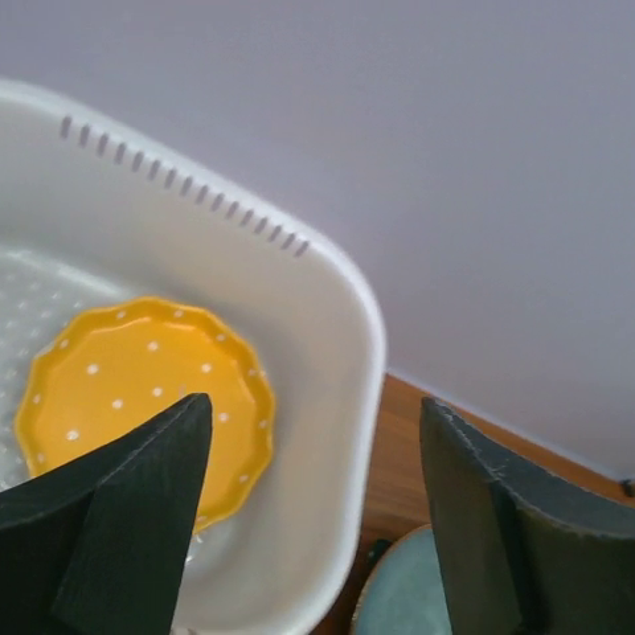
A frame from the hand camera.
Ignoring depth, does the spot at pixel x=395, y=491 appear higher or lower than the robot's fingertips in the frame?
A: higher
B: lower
B
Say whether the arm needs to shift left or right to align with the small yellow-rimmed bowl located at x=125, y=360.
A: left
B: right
A
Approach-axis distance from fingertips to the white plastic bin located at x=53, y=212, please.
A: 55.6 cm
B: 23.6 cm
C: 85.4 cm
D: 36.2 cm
B
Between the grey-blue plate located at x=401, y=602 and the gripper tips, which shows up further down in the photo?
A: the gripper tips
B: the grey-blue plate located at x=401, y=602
B
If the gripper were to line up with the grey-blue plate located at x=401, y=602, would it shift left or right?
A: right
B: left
A
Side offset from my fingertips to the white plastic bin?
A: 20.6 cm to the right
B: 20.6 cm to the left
B
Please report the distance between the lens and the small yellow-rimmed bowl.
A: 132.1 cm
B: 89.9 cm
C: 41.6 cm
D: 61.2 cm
C
